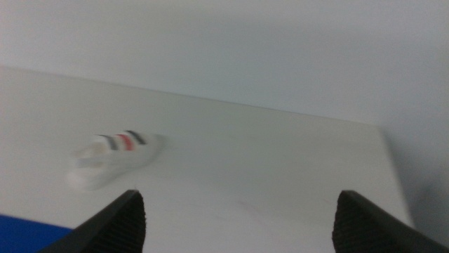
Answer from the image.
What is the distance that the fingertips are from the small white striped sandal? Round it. 38 cm.
